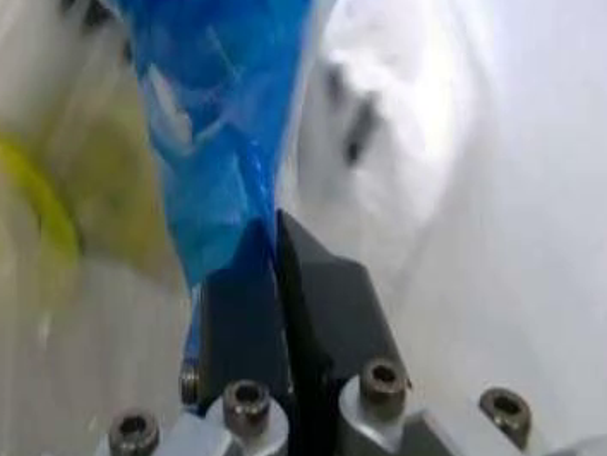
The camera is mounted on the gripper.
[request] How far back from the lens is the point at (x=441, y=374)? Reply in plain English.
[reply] The camera sees the point at (x=441, y=374) at a depth of 325 mm.
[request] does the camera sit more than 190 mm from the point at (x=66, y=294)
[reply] yep
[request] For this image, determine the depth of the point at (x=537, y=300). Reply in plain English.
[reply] The distance between the lens and the point at (x=537, y=300) is 302 mm.
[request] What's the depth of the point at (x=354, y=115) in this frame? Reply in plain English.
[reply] Relative to the camera, the point at (x=354, y=115) sits at a depth of 264 mm.
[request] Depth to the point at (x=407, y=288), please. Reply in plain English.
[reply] The point at (x=407, y=288) sits 317 mm from the camera.
